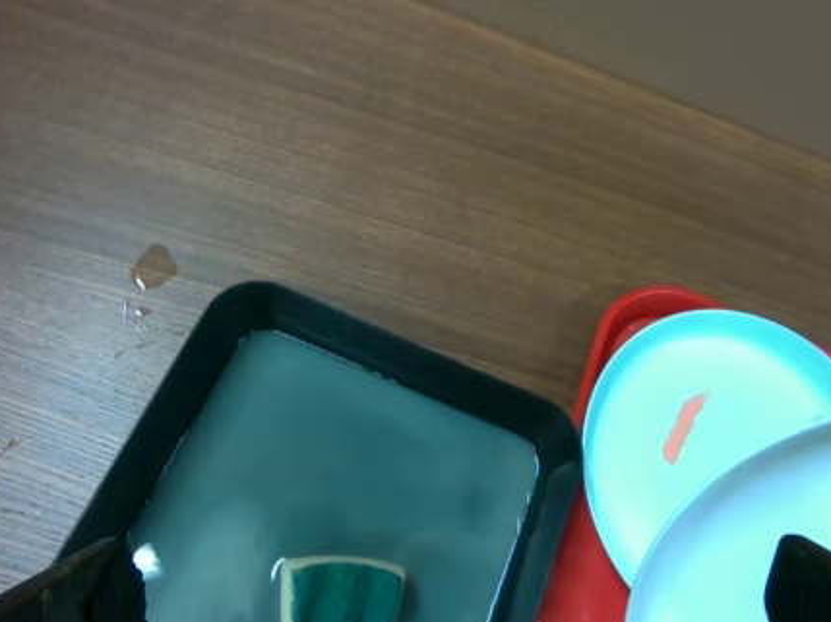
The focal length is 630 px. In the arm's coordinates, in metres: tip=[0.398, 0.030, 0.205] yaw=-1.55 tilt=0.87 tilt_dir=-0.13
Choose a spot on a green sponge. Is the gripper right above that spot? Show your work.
Green sponge: at (341, 590)
Spot straight below the gripper: (374, 597)
Offset right in the picture ≈ -0.014 m
Offset up in the picture ≈ 0.002 m
Picture right, in the arm's axes = (cos(yaw), sin(yaw)) = (cos(-1.55), sin(-1.55)) = (0.021, -1.000)
Picture up, in the arm's axes = (-sin(yaw), cos(yaw)) = (1.000, 0.021)
Move = offset right * picture right + offset up * picture up = -0.014 * (0.021, -1.000) + 0.002 * (1.000, 0.021) = (0.002, 0.014) m
Target = tip + move = (0.398, 0.030) + (0.002, 0.014) = (0.400, 0.044) m
Distance to move = sqrt(0.002^2 + 0.014^2) = 0.014 m
Lined up (within 0.02 m)? 0.014 < 0.02, so yes
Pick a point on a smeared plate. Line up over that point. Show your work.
Smeared plate: at (715, 384)
Spot straight below the gripper: (374, 597)
Offset right in the picture ≈ 0.189 m
Offset up in the picture ≈ 0.116 m
Picture right, in the arm's axes = (cos(yaw), sin(yaw)) = (cos(-1.55), sin(-1.55)) = (0.021, -1.000)
Picture up, in the arm's axes = (-sin(yaw), cos(yaw)) = (1.000, 0.021)
Move = offset right * picture right + offset up * picture up = 0.189 * (0.021, -1.000) + 0.116 * (1.000, 0.021) = (0.120, -0.187) m
Target = tip + move = (0.398, 0.030) + (0.120, -0.187) = (0.518, -0.157) m
Distance to move = sqrt(0.120^2 + (-0.187)^2) = 0.222 m
Lined up to begin with (within 0.02 m)? 0.222 >= 0.02, so no
